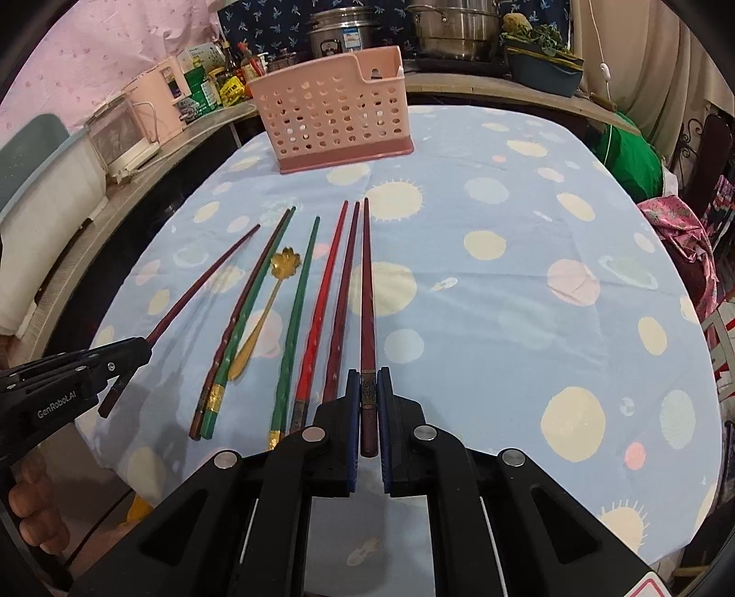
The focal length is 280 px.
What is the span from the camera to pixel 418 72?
60.7cm

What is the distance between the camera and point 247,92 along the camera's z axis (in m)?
0.707

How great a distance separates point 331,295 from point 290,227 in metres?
0.108

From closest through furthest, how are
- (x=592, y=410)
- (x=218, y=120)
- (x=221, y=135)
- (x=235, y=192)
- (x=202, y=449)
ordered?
1. (x=592, y=410)
2. (x=202, y=449)
3. (x=235, y=192)
4. (x=218, y=120)
5. (x=221, y=135)

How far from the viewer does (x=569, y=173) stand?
269 mm

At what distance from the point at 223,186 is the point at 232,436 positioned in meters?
0.381

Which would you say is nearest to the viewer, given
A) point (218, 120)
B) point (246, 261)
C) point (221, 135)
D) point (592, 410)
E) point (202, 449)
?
point (592, 410)

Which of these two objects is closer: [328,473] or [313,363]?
[328,473]

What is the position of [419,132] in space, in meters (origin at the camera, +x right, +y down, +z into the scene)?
(0.076, -0.268, 0.370)

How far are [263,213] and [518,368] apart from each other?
29.6 centimetres

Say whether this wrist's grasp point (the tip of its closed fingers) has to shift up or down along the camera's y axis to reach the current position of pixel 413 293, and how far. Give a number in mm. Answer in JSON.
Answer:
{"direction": "up", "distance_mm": 47}

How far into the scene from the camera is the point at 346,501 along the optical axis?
5.04 inches

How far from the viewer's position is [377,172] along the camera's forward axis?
0.305 metres

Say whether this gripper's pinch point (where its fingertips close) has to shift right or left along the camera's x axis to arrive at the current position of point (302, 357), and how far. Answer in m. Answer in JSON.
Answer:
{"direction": "left", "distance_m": 0.046}

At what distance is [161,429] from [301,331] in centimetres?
14.3

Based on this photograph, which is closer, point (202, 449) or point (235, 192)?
point (202, 449)

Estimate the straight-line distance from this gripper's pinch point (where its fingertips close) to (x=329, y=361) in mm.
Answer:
55

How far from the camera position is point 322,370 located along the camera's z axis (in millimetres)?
177

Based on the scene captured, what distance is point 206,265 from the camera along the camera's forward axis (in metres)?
0.265

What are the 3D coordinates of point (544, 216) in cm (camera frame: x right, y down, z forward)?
(16.6, -8.7, 22.4)

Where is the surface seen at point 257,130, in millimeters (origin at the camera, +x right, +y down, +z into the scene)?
(-357, -564, 723)

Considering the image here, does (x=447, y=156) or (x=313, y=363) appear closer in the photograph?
(x=313, y=363)

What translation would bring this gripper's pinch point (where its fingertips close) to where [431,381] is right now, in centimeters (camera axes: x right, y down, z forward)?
(3.5, 0.7, 3.3)

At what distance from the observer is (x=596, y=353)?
14.6 cm

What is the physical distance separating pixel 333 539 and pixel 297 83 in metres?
0.411

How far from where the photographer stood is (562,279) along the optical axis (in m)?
0.182

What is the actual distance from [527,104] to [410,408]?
769 mm
